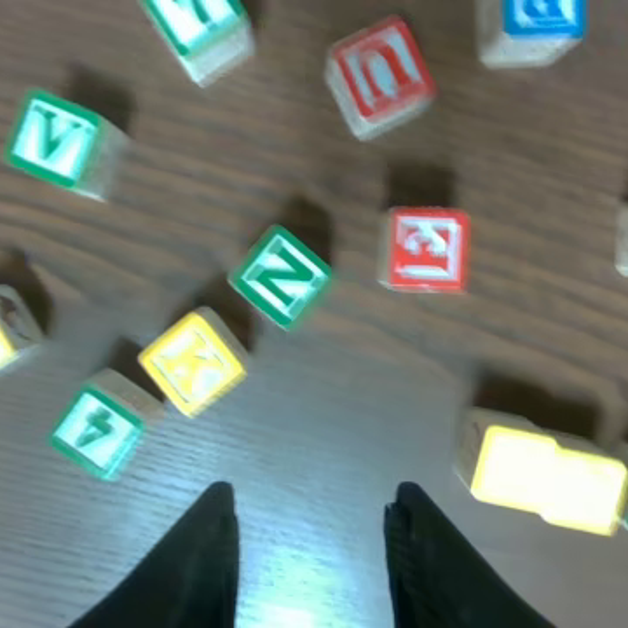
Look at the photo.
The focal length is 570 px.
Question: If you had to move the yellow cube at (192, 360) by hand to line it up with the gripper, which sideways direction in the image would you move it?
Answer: Right

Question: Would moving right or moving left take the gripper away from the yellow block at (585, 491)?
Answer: Left

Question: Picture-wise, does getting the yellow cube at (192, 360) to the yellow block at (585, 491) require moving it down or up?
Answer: Down

